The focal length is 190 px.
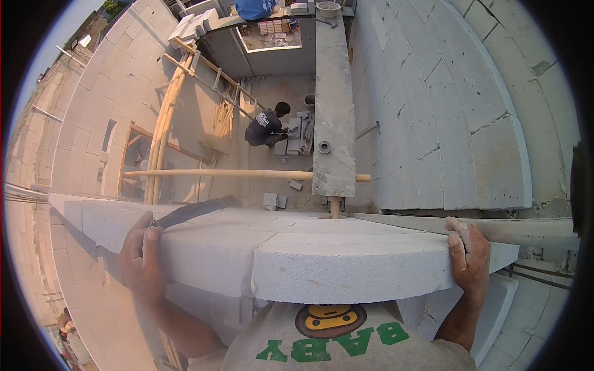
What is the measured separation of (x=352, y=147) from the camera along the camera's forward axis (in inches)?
51.81

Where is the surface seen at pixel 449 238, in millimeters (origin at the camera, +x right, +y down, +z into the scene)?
(226, 72, 208)

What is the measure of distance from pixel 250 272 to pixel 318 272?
9.0 cm

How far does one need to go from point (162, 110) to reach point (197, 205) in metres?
2.11

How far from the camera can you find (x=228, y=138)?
11.988 ft

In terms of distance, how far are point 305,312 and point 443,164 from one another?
2.424ft

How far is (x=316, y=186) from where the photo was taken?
1294 millimetres

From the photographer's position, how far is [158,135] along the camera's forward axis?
165.8cm

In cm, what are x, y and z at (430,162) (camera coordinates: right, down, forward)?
(60.6, -12.3, 70.2)

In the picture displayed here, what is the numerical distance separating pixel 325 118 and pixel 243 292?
1358 millimetres

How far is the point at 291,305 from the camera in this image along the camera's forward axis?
292mm

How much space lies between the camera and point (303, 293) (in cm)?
22.5

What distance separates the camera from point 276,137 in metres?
2.76

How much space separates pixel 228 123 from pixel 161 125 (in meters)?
2.11

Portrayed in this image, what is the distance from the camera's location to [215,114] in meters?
3.57

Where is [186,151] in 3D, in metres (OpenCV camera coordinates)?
(-1.987, -0.695, 2.978)

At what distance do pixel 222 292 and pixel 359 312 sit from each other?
20.6 centimetres

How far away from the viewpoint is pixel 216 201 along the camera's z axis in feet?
1.52
